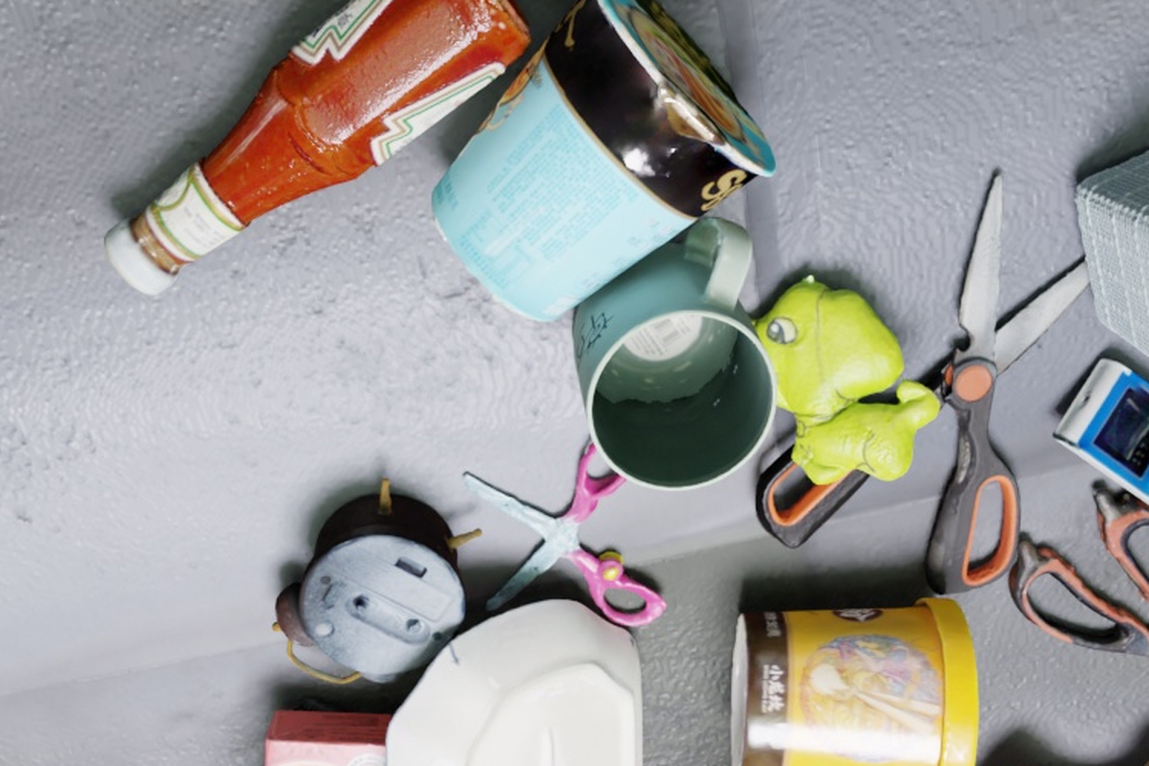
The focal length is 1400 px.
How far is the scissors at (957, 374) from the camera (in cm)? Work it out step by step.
Opposite edges: (1003, 202), (759, 520)
True span across the view ≈ 20.4 cm
Span in the image = √((1003 − 759)² + (520 − 202)²) = 401 px
Depth = focal length × true span ÷ span in the image = 1400 × 20.4 ÷ 401 = 71.2 cm
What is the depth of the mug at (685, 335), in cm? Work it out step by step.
Opposite edges: (699, 220), (699, 487)
True span across the view ≈ 12.0 cm
Span in the image = 487 − 220 = 267 px
Depth = focal length × true span ÷ span in the image = 1400 × 12.0 ÷ 267 = 62.9 cm
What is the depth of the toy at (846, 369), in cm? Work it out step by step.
Opposite edges: (778, 298), (902, 476)
True span across the view ≈ 10.4 cm
Span in the image = √((902 − 778)² + (476 − 298)²) = 217 px
Depth = focal length × true span ÷ span in the image = 1400 × 10.4 ÷ 217 = 67.1 cm
